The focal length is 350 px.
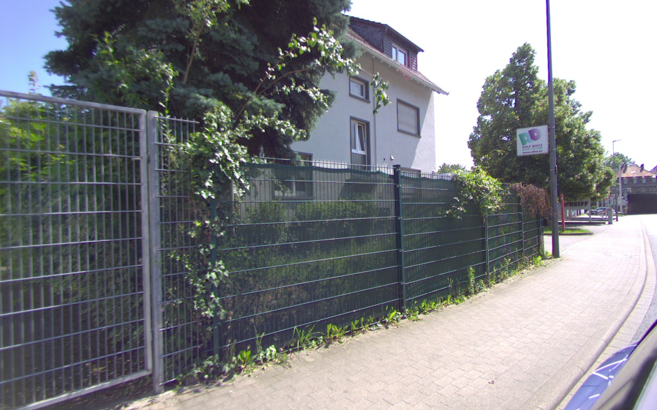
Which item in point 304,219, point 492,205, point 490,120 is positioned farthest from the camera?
point 490,120

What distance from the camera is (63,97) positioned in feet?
7.45

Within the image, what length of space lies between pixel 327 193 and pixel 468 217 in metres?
3.06

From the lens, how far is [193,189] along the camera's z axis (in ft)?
9.40

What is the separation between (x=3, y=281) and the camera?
20.9ft

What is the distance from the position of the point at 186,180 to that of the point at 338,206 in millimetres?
1609

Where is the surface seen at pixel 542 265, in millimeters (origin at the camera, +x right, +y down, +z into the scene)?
(5093, 1396, 8295)

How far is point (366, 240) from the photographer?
4064mm

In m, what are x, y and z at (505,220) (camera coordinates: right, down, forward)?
(3.54, 0.30, 6.97)

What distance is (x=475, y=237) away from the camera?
5.88m

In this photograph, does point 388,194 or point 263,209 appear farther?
point 388,194

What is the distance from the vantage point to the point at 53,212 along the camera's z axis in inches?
90.5

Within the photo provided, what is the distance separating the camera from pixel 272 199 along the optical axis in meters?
3.34

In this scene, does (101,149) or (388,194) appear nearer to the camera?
(101,149)

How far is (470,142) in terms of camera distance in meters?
26.1

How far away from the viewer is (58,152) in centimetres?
230

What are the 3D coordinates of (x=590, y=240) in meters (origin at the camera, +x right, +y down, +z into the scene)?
(11.27, 1.47, 14.99)

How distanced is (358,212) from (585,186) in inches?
882

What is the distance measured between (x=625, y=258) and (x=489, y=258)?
654cm

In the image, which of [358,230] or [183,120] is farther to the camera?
[358,230]

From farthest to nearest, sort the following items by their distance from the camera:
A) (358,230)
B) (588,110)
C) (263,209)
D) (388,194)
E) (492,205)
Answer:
(588,110), (492,205), (388,194), (358,230), (263,209)

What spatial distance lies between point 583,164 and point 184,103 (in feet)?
83.1

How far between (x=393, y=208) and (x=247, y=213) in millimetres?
2012
